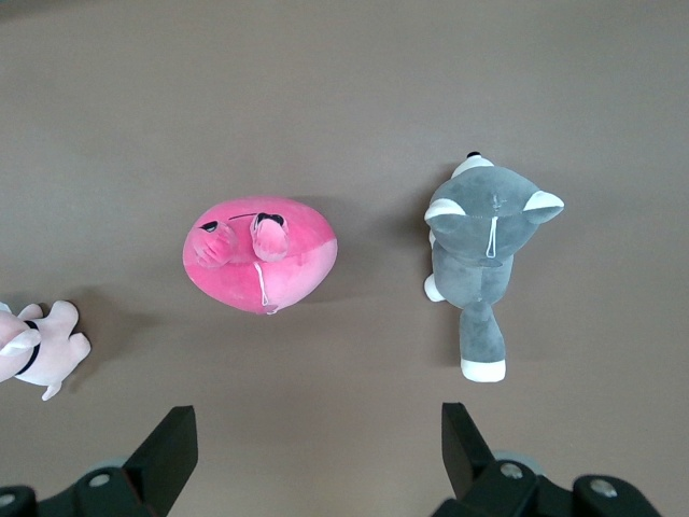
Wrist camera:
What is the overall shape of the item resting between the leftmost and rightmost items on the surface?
Rounded, like an egg
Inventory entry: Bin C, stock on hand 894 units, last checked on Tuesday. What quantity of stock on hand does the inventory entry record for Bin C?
The entry records 894 units on hand.
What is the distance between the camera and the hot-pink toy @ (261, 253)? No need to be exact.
The camera is 42 centimeters from the hot-pink toy @ (261, 253).
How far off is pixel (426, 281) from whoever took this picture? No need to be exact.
59 centimeters from the camera.
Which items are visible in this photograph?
A pale pink and white plush, a round hot-pink plush, a grey-and-white plush animal and two dark gripper fingers are in view.
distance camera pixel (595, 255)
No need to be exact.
About 58 centimeters.
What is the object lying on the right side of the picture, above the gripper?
A grey-and-white plush animal
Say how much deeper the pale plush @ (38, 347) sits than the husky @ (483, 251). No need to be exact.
11 centimeters behind.
